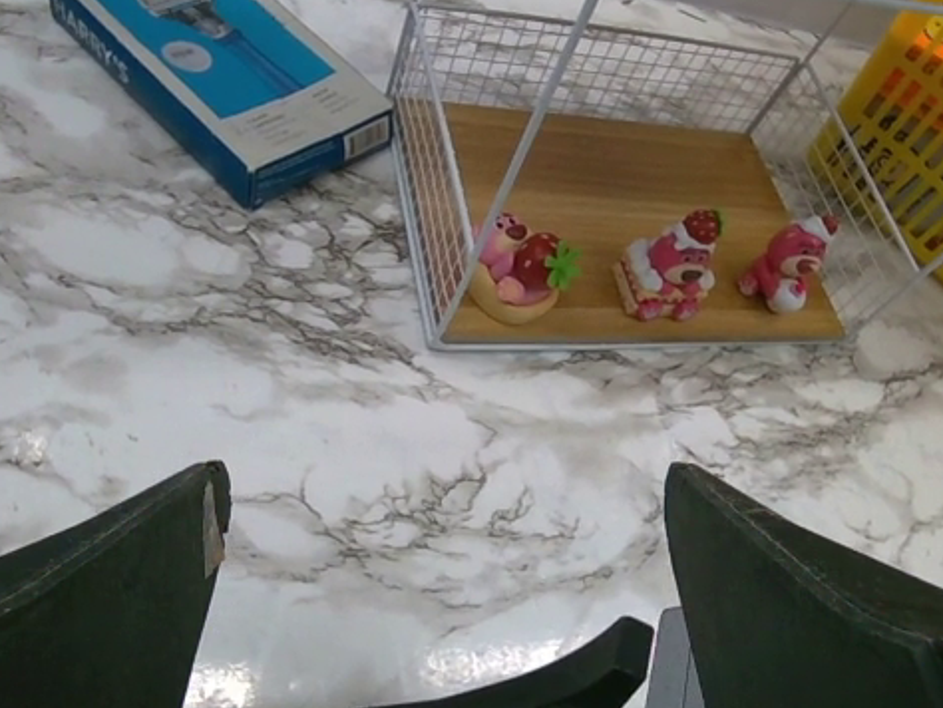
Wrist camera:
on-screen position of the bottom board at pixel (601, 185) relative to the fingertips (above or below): above
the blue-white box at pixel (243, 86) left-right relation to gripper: left
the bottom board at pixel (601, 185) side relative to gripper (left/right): right
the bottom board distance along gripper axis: 36.8 centimetres
